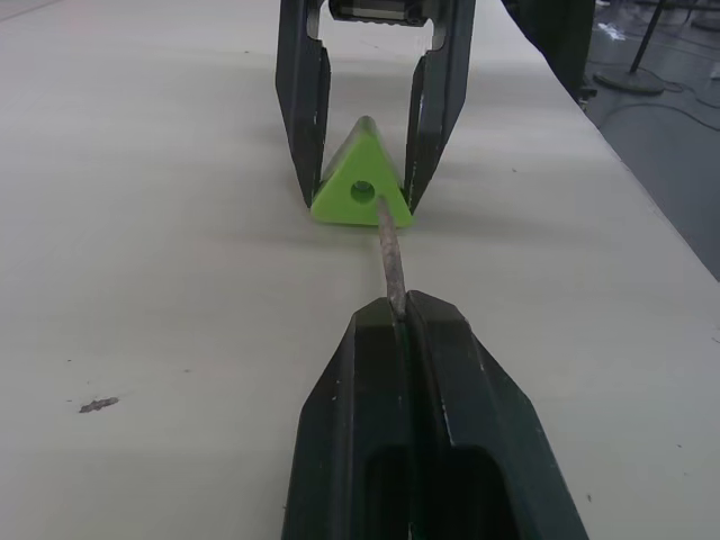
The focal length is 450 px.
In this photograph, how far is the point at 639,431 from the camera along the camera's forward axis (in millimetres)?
97

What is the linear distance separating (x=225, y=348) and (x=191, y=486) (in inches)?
1.30

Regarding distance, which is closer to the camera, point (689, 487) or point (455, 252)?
point (689, 487)

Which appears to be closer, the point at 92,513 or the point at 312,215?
the point at 92,513

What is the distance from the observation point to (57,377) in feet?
0.331

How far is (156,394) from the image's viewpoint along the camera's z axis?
9.8cm

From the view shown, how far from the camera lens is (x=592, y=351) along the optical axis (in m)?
0.114

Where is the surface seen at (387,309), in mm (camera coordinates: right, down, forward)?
(6, 8, 86)

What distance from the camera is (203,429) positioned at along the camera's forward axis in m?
0.092

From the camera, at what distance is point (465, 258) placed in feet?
0.460

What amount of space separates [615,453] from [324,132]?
0.117 metres

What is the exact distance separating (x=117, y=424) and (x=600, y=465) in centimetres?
10.2

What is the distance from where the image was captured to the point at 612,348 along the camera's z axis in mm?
116

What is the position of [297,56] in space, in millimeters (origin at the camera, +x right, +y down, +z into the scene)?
(-18, -61, 128)

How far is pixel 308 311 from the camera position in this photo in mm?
118

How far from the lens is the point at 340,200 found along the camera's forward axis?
0.141 m

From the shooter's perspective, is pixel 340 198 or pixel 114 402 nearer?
pixel 114 402

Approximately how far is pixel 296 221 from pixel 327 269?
2.7 cm

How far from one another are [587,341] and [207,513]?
3.90 inches

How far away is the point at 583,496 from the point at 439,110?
0.106 m

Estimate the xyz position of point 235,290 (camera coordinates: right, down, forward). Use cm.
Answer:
(-3.4, 0.6, 12.3)
